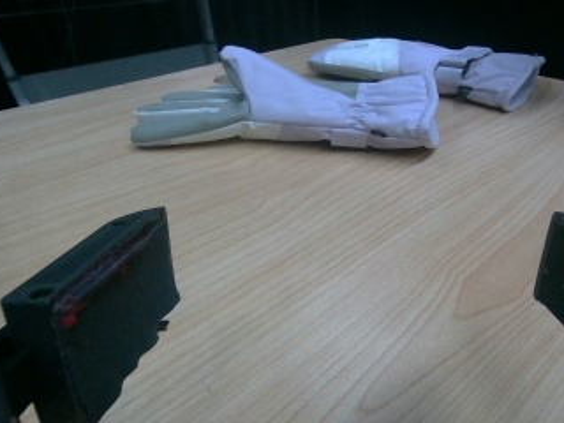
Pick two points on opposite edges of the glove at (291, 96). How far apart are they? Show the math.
True size ≈ 23.6 cm
Edges: (166, 95), (438, 98)
Size in the image = √((438 - 166)² + (98 - 95)²) = 272 px
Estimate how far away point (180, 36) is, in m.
1.422
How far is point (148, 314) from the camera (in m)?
0.081
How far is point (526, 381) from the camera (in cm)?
13.7
